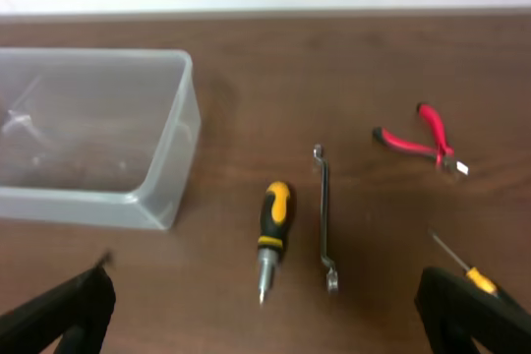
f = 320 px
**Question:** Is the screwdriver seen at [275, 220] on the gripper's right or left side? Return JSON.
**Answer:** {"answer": "right"}

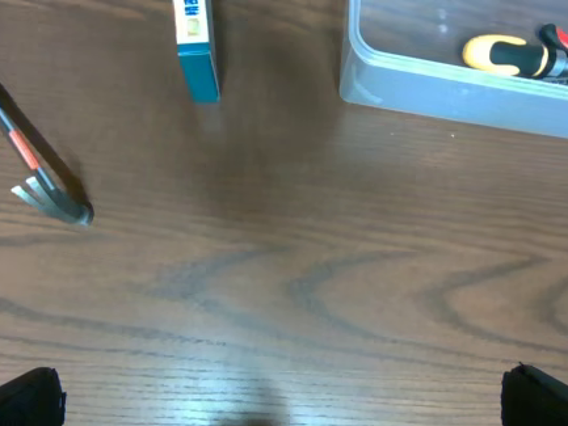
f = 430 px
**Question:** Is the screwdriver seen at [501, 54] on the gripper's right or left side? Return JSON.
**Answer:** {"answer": "right"}

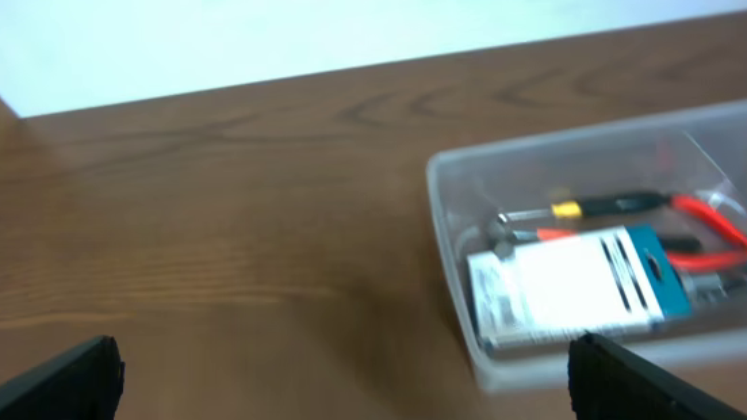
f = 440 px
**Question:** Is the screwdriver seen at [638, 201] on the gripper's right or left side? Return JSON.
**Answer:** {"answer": "right"}

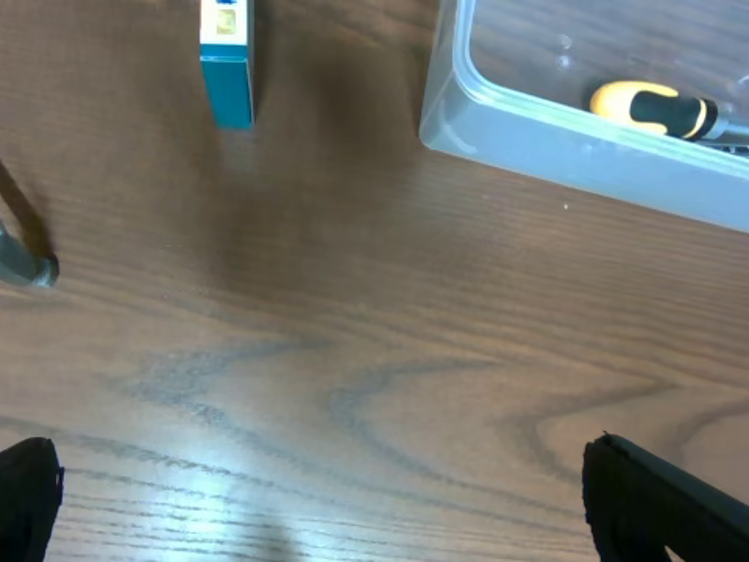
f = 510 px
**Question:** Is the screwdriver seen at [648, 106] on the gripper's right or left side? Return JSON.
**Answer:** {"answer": "right"}

